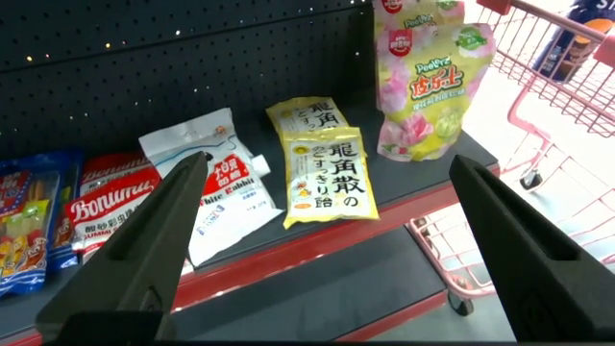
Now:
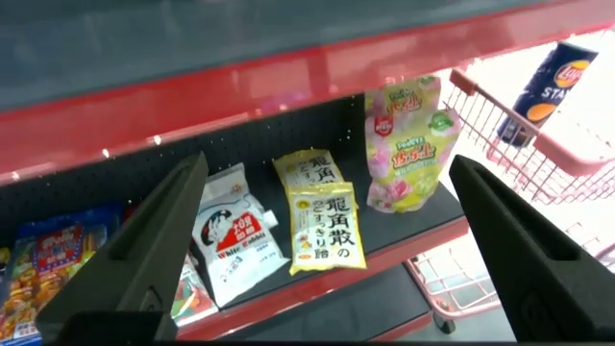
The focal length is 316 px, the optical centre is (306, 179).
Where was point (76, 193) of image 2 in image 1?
[23, 134]
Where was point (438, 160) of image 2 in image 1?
[466, 91]
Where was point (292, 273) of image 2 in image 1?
[287, 226]
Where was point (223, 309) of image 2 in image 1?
[200, 268]
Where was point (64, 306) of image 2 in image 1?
on the gripper
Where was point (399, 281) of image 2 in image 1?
[408, 257]
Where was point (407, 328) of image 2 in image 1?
[417, 309]
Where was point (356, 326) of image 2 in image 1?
[362, 306]
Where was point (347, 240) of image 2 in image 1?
[355, 187]
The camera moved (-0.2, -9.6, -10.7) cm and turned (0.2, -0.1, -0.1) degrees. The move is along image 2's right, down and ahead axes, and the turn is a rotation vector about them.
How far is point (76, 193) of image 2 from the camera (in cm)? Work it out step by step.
Same point in image 1: (23, 134)
Lens distortion: small
Corrected for the turn = (23, 134) rotated by (-0.2, 0.1, 0.1) degrees = (24, 135)
Disparity in y = 135 - 193 = -58 px
Pixels from centre = 135 - 179 = -44 px
Depth = (focal length · move down - pixels from centre · move ahead) / disparity = (316 · (-9.6) - (-44) · (-10.7)) / (-58) = (-3033.6 - 470.8) / (-58) = -3504.4 / (-58) = 60.4 cm
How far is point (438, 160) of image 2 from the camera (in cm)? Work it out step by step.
Same point in image 1: (466, 91)
Lens distortion: small
Corrected for the turn = (466, 91) rotated by (-0.2, 0.1, 0.1) degrees = (467, 92)
Disparity in y = 92 - 160 = -68 px
Pixels from centre = 92 - 179 = -87 px
Depth = (focal length · move down - pixels from centre · move ahead) / disparity = (316 · (-9.6) - (-87) · (-10.7)) / (-68) = (-3033.6 - 930.9) / (-68) = -3964.5 / (-68) = 58.3 cm
